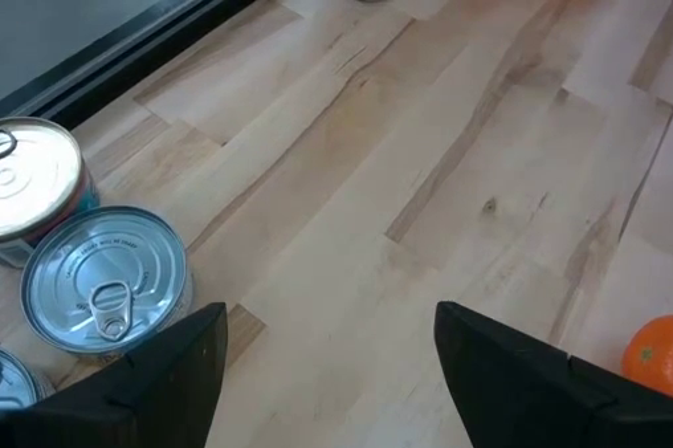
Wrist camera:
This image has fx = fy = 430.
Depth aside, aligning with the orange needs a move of 6.9in to the right and 2.7in down.
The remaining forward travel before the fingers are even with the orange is 3.3in.
